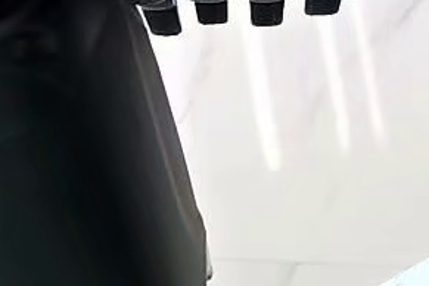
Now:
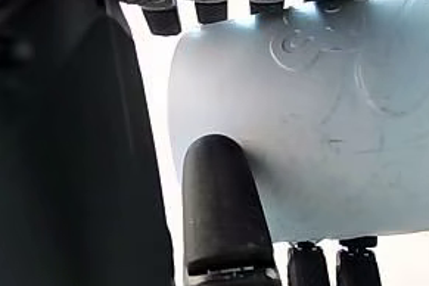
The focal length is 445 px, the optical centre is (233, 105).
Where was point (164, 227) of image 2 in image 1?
on the gripper
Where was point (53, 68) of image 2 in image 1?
on the gripper
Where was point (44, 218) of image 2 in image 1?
on the gripper
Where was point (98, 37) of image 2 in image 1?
on the gripper
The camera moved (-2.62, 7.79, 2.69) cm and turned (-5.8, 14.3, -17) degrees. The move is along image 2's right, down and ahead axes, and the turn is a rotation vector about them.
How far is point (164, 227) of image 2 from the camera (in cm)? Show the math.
In image 1: it moves with the camera, so can't triangulate
Depth ≈ 6.9 cm
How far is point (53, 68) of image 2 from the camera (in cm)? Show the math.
In image 1: it moves with the camera, so can't triangulate
Depth ≈ 4.7 cm
